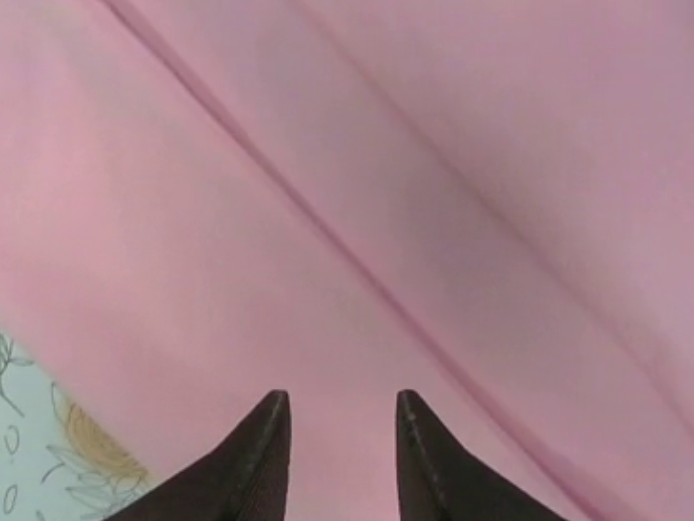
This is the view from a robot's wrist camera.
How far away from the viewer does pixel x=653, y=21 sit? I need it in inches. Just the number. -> 8.3
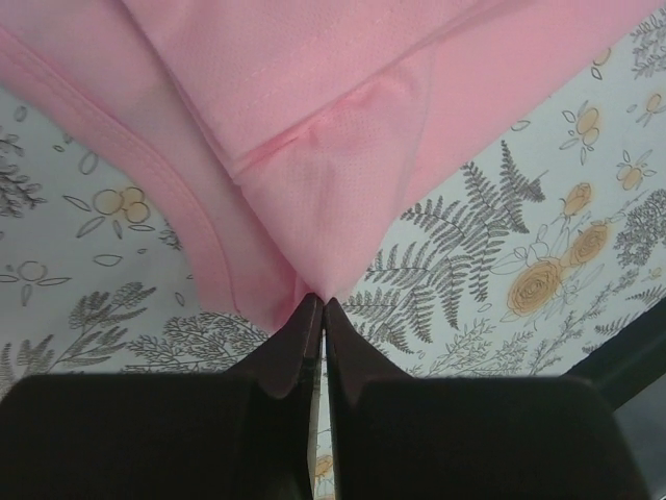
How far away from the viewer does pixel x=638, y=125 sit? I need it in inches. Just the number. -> 8.2
